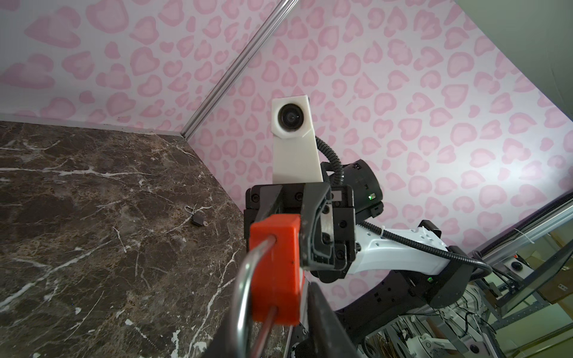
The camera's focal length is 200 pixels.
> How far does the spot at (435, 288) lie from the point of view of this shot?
Approx. 34 centimeters
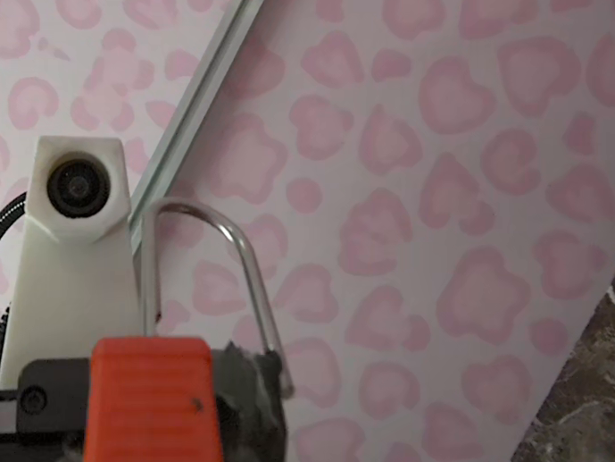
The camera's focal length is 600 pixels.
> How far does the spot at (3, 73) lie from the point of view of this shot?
Approx. 59 centimeters
